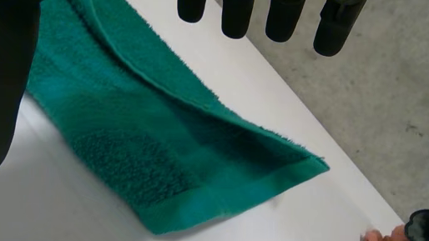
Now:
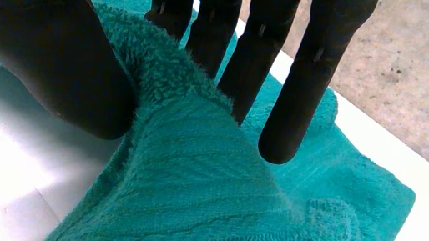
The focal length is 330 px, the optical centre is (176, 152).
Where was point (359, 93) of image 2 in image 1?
[284, 64]
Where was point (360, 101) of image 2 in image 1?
[284, 71]
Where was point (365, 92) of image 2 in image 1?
[290, 64]
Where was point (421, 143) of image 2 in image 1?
[324, 115]
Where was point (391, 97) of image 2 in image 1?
[308, 72]
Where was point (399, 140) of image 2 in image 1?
[308, 109]
